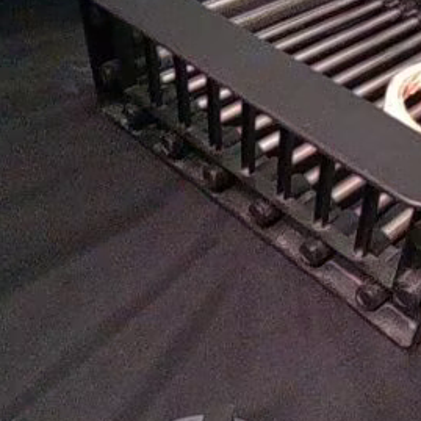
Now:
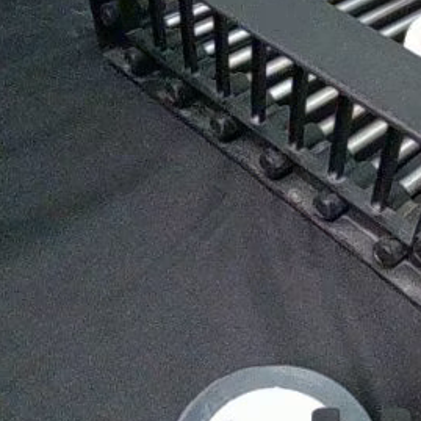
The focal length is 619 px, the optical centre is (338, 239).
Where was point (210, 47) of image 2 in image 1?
[203, 102]
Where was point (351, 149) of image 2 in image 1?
[335, 198]
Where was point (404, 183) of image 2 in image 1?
[385, 230]
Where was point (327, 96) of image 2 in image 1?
[311, 149]
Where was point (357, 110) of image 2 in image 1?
[338, 164]
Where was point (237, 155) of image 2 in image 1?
[228, 204]
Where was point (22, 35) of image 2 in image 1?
[25, 91]
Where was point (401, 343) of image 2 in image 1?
[382, 382]
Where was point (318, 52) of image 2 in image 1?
[300, 114]
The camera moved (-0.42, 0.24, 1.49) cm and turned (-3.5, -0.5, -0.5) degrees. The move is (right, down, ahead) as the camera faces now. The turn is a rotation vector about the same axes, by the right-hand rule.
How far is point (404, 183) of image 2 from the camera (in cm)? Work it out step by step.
Same point in image 1: (385, 230)
Lens distortion: small
Without the rotation = (385, 230) rotated by (3.5, 0.5, 0.5) degrees = (391, 193)
Shift in x = 391 - 404 = -13 px
Pixels from centre = 391 - 338 = 53 px
Depth = (focal length × move right - pixels from centre × move ahead) / shift = (619 × (-0.42) - 53 × 1.49) / (-13) = (-259.98 - 78.97) / (-13) = -338.95 / (-13) = 26.1 cm
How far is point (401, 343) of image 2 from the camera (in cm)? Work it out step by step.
Same point in image 1: (382, 382)
Lens distortion: small
Without the rotation = (382, 382) rotated by (3.5, 0.5, 0.5) degrees = (386, 343)
Shift in x = 386 - 401 = -15 px
Pixels from centre = 386 - 338 = 48 px
Depth = (focal length × move right - pixels from centre × move ahead) / shift = (619 × (-0.42) - 48 × 1.49) / (-15) = (-259.98 - 71.52) / (-15) = -331.5 / (-15) = 22.1 cm
